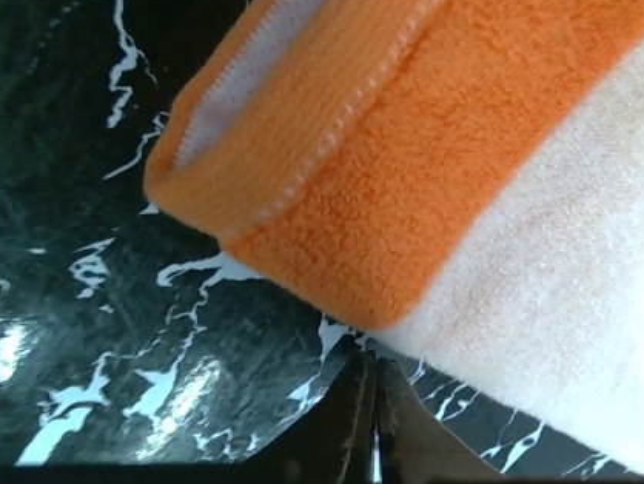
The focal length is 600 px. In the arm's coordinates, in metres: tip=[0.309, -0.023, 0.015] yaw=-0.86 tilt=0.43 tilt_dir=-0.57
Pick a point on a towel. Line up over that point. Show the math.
Towel: pixel (561, 156)
Spot straight below the gripper: (376, 370)
Error right in the image ≈ 0.035 m
Error up in the image ≈ 0.057 m
Image right, in the arm's axes = (cos(yaw), sin(yaw)) = (cos(-0.86), sin(-0.86)) = (0.652, -0.758)
Image up, in the arm's axes = (-sin(yaw), cos(yaw)) = (0.758, 0.652)
Move = error right × image right + error up × image up = 0.035 × (0.652, -0.758) + 0.057 × (0.758, 0.652) = (0.066, 0.011) m
Target = tip + move = (0.309, -0.023) + (0.066, 0.011) = (0.375, -0.012) m
Distance to move = √(0.066² + 0.011²) = 0.067 m
Lined up to begin with (within 0.02 m)? 0.067 ≥ 0.02, so no
